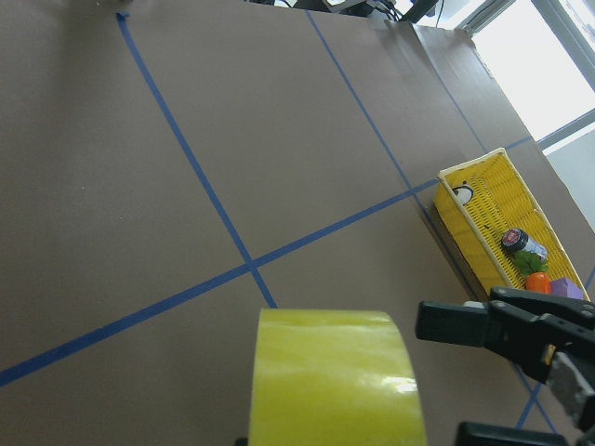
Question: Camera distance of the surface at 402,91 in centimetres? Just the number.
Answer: 92.5

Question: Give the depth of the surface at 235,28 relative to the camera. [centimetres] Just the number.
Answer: 66.6

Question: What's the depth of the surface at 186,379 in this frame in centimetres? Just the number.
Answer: 39.7

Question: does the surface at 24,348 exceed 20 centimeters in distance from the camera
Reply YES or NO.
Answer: YES

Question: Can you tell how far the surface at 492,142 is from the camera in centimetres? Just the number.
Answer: 111.0

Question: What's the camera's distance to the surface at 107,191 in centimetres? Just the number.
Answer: 42.9

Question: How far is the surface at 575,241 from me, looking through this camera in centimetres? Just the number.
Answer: 116.5

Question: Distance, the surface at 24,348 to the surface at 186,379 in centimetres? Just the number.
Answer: 13.5

